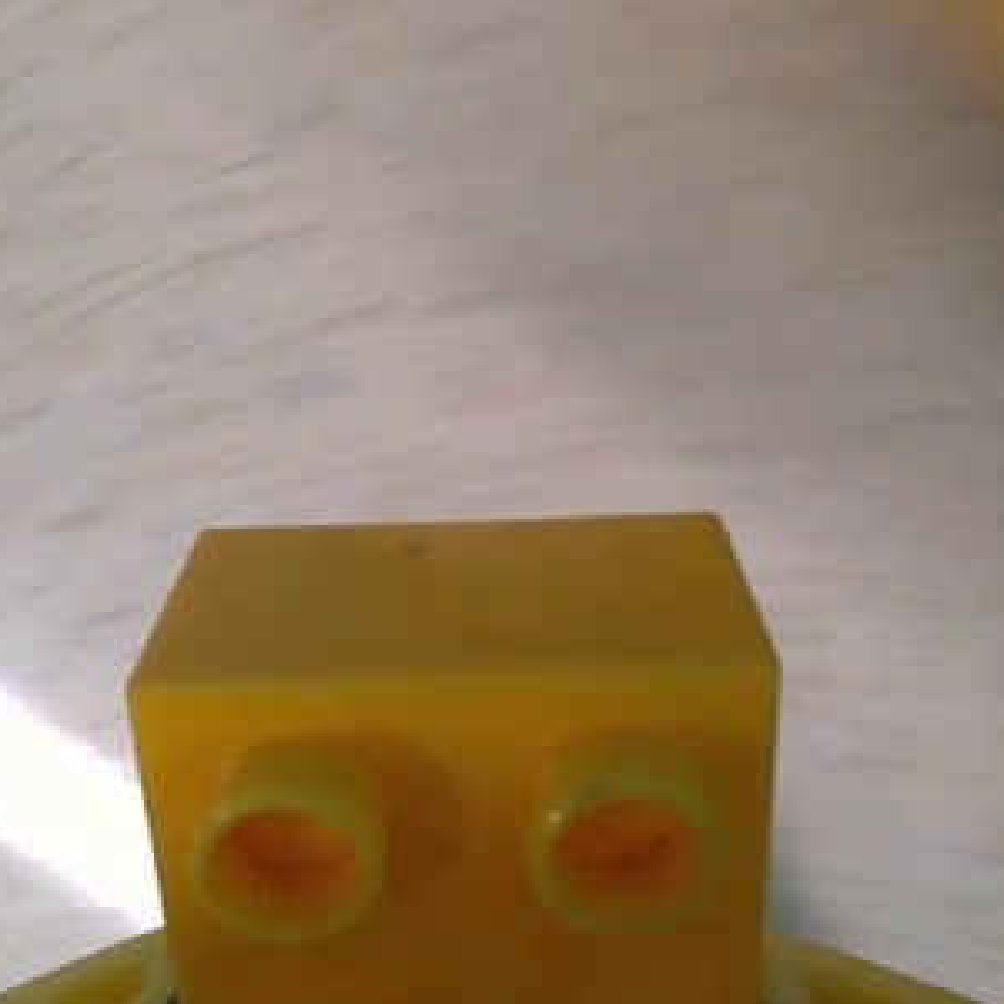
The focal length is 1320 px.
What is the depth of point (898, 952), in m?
0.203
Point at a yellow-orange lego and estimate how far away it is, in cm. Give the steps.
Location: (456, 764)
Opposite edges: (169, 911), (761, 911)
Apparent size = 761 - 169 = 592 px
Physical size ≈ 3.2 cm
Distance from the camera = focal length * physical size / apparent size = 1320 * 3.2 / 592 = 7.1 cm
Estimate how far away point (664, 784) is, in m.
0.065
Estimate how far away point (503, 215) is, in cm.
18.8
